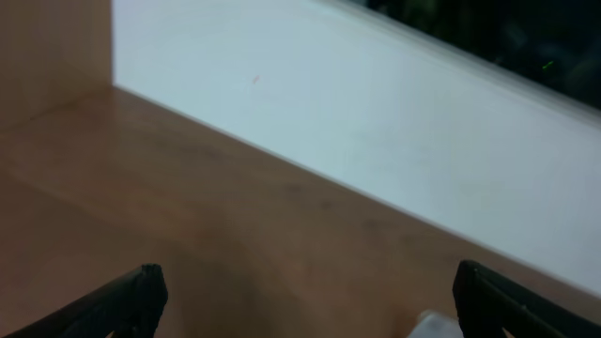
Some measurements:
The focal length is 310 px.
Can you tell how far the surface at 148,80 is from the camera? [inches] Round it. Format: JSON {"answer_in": 30}
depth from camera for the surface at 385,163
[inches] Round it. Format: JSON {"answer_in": 28}
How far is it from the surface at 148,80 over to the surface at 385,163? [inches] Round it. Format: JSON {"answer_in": 24}
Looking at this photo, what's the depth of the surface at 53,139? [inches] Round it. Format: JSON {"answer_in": 23}
